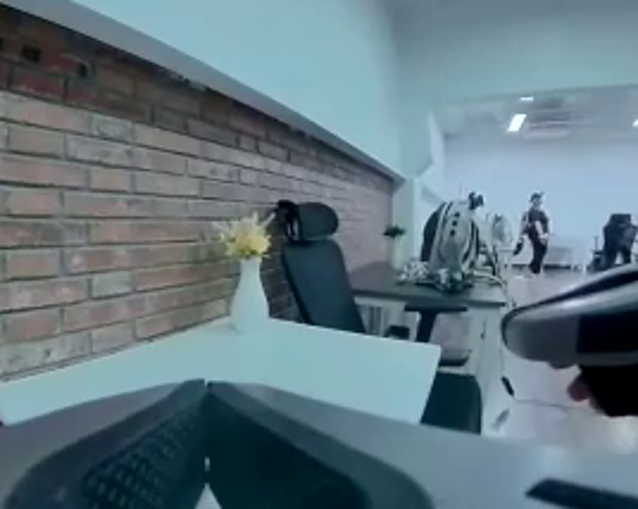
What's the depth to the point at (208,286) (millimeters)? Maybe 1010 millimeters.
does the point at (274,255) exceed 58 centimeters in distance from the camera Yes.
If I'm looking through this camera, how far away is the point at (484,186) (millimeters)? That's 6780 millimeters.
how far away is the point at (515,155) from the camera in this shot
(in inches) I'd say 261.8 inches.
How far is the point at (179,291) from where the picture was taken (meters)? It's roughly 0.899 meters from the lens.
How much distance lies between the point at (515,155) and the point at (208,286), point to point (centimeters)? Roughly 718.1 centimeters.
